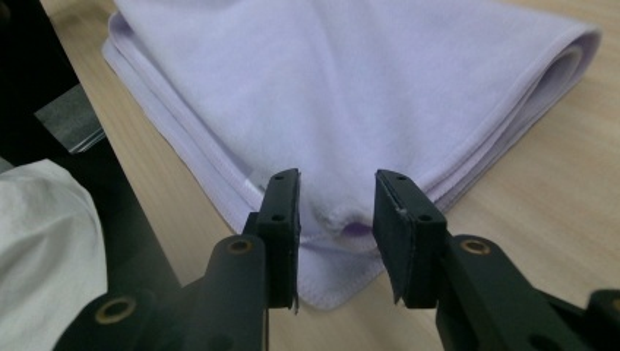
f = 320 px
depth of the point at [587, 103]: 6.3 inches
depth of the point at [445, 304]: 2.7 inches
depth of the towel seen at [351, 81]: 7.1 inches
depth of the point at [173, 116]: 8.8 inches
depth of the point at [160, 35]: 9.4 inches
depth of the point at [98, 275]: 9.0 inches
